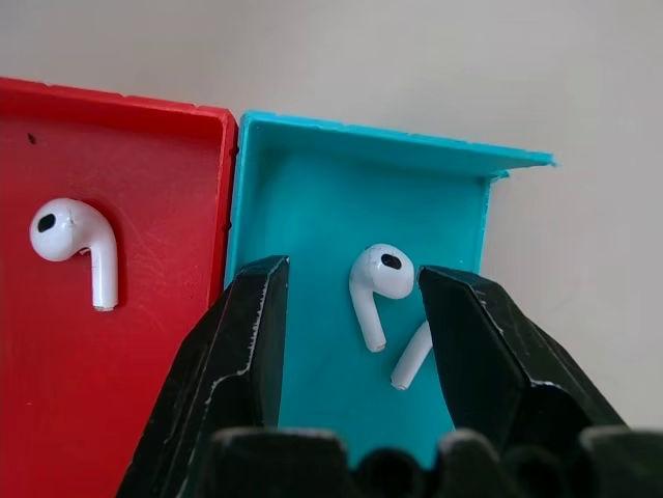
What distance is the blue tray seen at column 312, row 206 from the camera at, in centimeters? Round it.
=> It's 12 centimeters away.
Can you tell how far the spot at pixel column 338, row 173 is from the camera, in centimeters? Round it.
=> Looks like 12 centimeters.
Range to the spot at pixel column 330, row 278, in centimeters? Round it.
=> Somewhere near 12 centimeters.
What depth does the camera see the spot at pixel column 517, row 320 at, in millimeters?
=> Its depth is about 70 millimeters.
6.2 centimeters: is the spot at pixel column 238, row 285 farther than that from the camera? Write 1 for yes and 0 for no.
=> 1
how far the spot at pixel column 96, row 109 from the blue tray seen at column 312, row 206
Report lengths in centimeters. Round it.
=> Approximately 6 centimeters.
